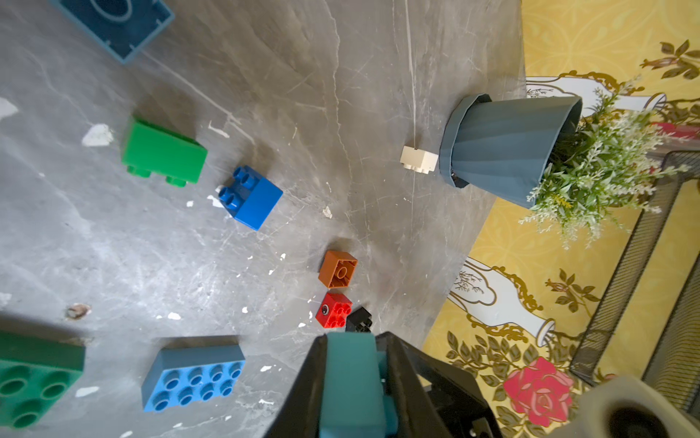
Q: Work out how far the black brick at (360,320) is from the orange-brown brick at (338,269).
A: 11.5 cm
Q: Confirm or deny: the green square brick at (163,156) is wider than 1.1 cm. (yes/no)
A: yes
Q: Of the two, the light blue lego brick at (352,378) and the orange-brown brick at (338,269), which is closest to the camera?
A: the light blue lego brick
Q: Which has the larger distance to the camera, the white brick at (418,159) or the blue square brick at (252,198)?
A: the white brick
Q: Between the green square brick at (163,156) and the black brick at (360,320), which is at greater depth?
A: the black brick
